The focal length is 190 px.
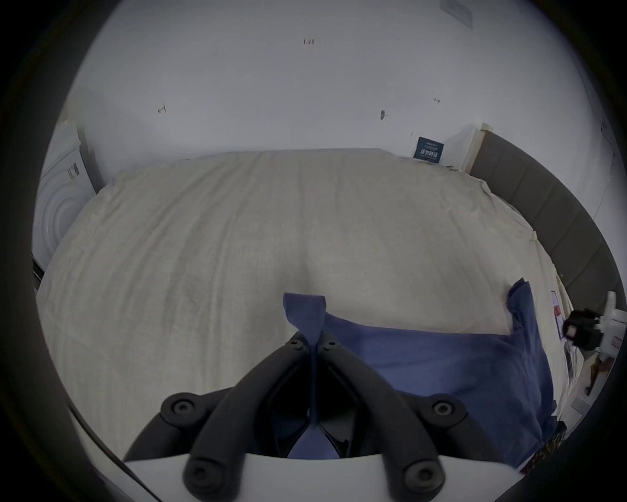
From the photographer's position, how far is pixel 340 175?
1.612 ft

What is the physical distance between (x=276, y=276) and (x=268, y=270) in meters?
0.016

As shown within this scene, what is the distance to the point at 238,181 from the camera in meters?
0.439

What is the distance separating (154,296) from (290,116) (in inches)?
29.56

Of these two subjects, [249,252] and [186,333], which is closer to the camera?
[186,333]

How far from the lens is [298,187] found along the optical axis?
426 millimetres

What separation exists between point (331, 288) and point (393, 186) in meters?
0.381

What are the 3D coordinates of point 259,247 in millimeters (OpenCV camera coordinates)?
(-87, -7, 288)

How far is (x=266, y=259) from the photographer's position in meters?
0.273

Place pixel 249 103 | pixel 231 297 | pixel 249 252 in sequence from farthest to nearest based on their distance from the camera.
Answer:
pixel 249 103, pixel 249 252, pixel 231 297

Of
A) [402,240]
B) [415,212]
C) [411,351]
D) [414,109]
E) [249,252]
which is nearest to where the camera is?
[411,351]

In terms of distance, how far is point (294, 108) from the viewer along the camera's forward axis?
1.943 ft

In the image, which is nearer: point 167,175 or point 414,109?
point 167,175

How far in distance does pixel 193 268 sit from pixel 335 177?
1.327 ft

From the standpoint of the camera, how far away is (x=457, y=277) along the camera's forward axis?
27.5cm

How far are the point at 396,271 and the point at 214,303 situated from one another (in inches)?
10.80

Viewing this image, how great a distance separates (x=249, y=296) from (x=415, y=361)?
225mm

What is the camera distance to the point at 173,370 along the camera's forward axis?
150mm

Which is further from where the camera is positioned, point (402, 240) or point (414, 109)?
point (414, 109)

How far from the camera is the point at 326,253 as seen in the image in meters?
0.291

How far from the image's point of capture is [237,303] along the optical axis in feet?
0.729

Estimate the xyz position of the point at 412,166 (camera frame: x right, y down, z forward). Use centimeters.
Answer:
(39.2, -33.9, 62.3)

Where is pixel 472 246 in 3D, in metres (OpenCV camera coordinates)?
(0.371, -0.011, 0.332)
